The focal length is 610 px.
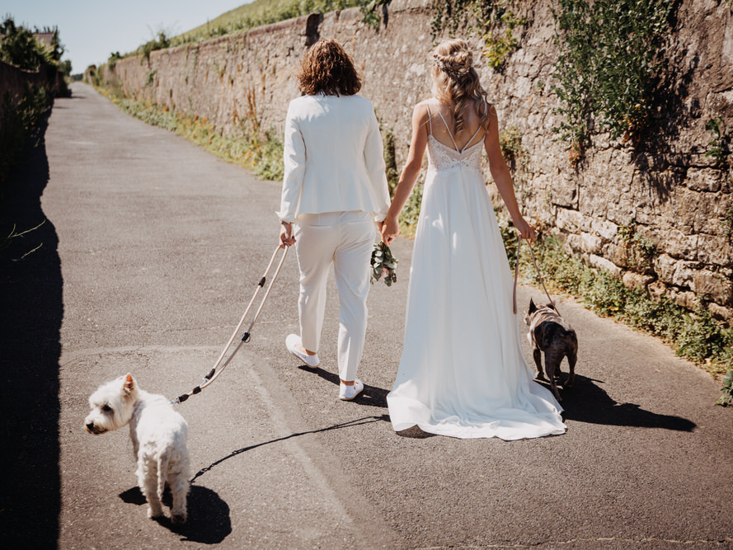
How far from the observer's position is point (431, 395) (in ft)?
12.8

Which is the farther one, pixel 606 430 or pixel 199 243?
pixel 199 243

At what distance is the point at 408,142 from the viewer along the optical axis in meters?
9.19

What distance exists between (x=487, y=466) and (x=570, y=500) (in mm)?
477

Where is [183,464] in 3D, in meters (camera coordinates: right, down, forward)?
(-0.84, 0.87, 2.77)

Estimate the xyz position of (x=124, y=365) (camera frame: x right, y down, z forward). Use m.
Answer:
(-1.80, 0.67, 4.49)

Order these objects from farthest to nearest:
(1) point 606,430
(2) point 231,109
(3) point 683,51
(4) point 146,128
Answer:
1. (4) point 146,128
2. (2) point 231,109
3. (3) point 683,51
4. (1) point 606,430

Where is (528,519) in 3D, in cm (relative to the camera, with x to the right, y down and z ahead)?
(78, 118, 294)

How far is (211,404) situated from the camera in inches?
160

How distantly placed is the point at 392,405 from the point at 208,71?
657 inches

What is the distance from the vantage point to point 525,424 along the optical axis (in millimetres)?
3758

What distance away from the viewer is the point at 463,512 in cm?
298

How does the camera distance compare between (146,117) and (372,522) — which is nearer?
(372,522)

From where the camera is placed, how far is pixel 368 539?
2784 millimetres

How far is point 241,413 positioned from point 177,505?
1164 millimetres

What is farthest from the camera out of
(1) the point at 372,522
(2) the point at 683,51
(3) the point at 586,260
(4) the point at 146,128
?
(4) the point at 146,128

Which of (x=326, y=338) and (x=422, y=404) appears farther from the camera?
(x=326, y=338)

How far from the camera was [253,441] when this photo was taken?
3.61 m

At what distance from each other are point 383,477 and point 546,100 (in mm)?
4919

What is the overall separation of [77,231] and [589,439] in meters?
7.00

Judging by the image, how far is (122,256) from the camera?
23.4ft

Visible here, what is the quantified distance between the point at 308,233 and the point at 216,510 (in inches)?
70.0

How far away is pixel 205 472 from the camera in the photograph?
10.8 ft
